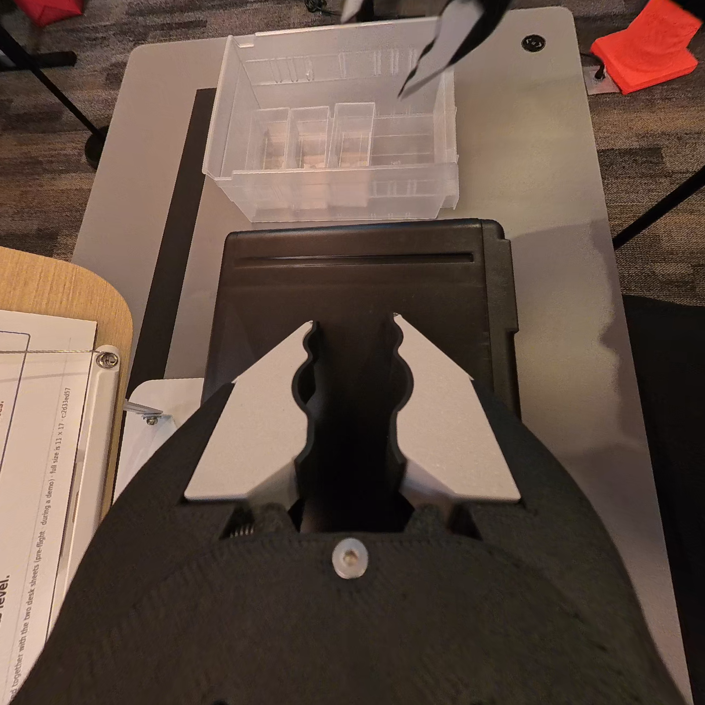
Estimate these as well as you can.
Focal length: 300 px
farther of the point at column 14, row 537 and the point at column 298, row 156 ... the point at column 298, row 156
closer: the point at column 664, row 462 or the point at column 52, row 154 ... the point at column 664, row 462
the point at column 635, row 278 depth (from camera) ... 1042 millimetres
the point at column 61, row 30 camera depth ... 1649 millimetres
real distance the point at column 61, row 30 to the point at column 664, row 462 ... 3042 millimetres
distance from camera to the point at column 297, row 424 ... 79 millimetres
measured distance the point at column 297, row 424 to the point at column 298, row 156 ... 492 millimetres
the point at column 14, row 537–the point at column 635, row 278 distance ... 1523 millimetres
